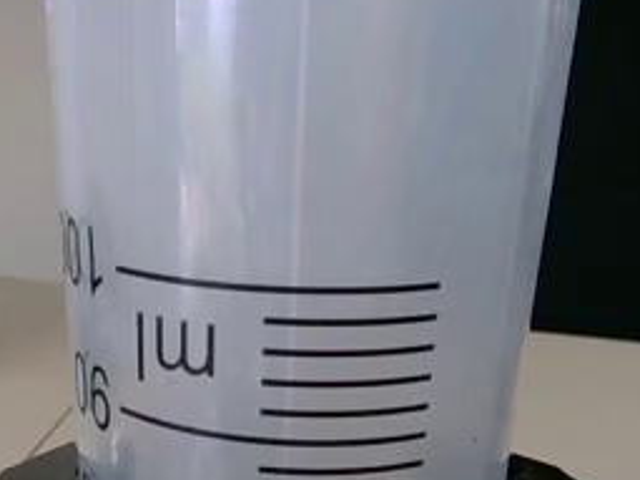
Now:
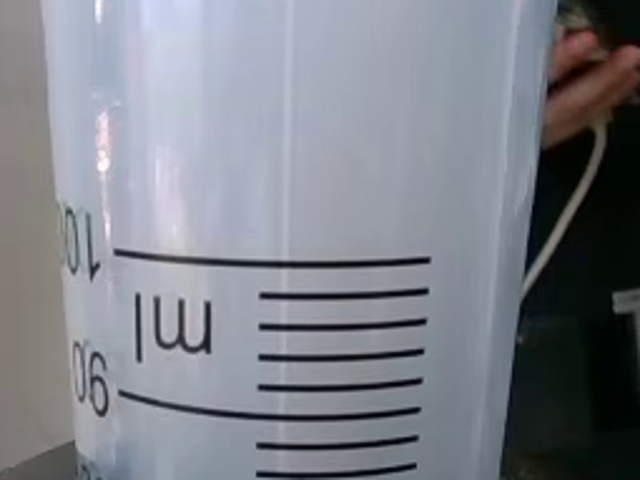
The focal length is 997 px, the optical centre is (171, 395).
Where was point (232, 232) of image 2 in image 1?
moved
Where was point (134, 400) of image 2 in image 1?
moved
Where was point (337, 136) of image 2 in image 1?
moved
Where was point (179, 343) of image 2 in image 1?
moved
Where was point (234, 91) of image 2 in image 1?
moved
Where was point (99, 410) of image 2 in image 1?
moved
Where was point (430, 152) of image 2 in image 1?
moved
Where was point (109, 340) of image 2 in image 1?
moved
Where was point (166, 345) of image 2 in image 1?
moved
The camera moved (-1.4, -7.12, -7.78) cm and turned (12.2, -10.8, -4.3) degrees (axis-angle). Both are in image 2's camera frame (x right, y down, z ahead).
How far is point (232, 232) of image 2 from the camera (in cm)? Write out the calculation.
Match in image 1: it moved, so can't triangulate
Estimated depth ≈ 6.7 cm
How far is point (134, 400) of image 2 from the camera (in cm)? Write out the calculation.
Match in image 1: it moved, so can't triangulate
Estimated depth ≈ 7.5 cm
